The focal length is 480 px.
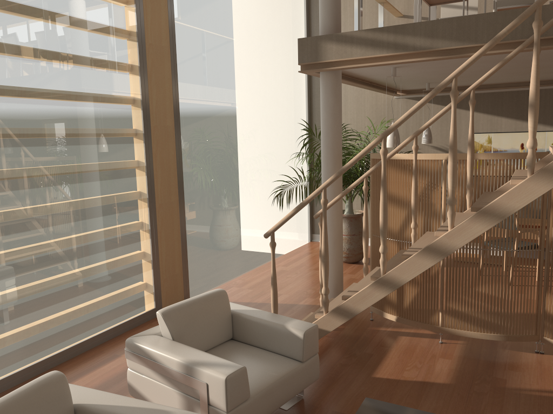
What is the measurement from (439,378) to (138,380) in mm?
2163

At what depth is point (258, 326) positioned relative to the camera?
327cm

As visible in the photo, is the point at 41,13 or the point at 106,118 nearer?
the point at 41,13

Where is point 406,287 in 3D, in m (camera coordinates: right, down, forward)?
(1.17, 0.72, 4.29)

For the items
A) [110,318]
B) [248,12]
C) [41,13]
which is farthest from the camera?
[248,12]

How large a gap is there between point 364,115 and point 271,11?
216 centimetres

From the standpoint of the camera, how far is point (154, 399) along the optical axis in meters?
2.91

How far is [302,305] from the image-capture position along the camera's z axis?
17.0 ft

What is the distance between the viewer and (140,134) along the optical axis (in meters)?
4.65

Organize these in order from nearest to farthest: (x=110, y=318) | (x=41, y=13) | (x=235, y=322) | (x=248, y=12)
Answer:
(x=235, y=322) < (x=41, y=13) < (x=110, y=318) < (x=248, y=12)

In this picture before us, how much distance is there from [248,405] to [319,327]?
0.96 metres

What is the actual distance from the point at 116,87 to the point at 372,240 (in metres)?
2.78

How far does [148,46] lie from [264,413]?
3.58m

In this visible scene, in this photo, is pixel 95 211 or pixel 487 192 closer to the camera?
pixel 487 192

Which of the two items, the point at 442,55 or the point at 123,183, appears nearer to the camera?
the point at 442,55

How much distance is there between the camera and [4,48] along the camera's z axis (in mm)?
3436

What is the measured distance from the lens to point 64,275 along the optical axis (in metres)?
3.96

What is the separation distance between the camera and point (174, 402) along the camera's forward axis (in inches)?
110

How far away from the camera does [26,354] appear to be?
3695 millimetres

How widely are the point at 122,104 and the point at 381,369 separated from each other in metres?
3.23

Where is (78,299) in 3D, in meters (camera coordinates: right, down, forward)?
(-1.69, 0.80, 4.10)

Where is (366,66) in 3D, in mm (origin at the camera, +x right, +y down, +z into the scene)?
(786, -1223, 4163)

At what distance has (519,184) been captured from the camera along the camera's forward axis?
272 cm
